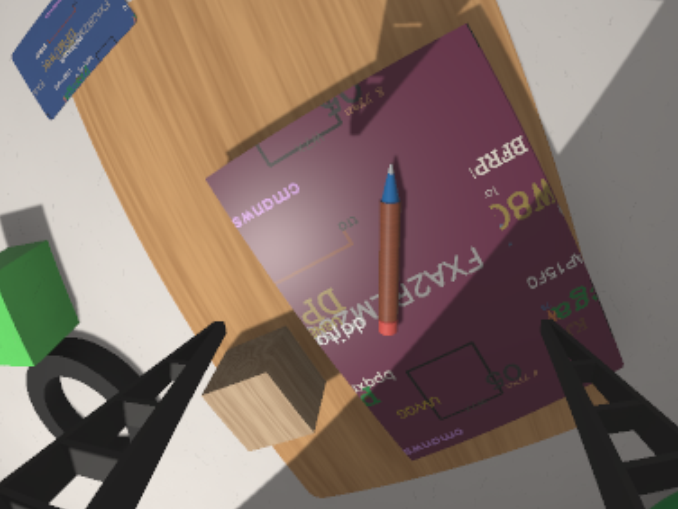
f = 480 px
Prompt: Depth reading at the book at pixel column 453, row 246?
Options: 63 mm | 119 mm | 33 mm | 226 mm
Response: 226 mm

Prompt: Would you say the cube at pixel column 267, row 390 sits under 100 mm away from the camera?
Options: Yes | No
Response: No

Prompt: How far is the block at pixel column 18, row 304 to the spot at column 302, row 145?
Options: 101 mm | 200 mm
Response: 200 mm

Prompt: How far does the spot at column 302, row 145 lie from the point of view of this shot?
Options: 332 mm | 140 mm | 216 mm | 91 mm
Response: 216 mm

